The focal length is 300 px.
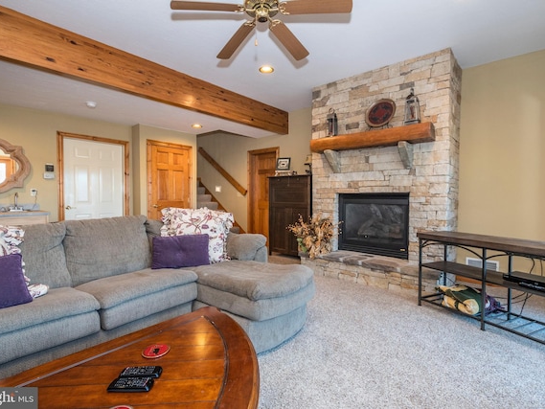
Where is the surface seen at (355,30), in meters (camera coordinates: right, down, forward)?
(0.80, -1.66, 2.84)

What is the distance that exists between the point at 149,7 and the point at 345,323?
310cm

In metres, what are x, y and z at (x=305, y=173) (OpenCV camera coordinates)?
(0.57, -0.54, 5.22)

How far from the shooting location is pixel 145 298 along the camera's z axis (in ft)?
7.07

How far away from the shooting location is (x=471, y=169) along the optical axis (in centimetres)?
362

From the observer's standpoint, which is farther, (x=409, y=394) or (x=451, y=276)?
(x=451, y=276)

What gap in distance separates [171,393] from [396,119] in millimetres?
3609

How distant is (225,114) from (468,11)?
302 cm

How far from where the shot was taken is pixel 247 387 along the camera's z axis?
1.01m

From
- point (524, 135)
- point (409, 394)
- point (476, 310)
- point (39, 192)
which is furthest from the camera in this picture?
point (39, 192)

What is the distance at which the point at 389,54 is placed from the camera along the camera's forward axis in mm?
3344

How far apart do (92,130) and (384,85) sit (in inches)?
187

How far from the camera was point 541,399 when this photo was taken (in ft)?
5.12

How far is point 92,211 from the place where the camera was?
525 centimetres

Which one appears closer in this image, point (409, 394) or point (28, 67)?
point (409, 394)

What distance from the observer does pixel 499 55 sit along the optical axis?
3.31m

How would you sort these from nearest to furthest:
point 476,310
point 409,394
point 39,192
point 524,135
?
1. point 409,394
2. point 476,310
3. point 524,135
4. point 39,192

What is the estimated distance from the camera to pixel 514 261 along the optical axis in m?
3.40

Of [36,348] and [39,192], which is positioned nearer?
[36,348]

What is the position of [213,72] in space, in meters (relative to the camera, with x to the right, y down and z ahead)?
(-0.74, -1.66, 3.76)

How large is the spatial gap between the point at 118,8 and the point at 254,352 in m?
2.83

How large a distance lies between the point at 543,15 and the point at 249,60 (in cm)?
279

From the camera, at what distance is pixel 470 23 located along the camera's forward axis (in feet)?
8.98
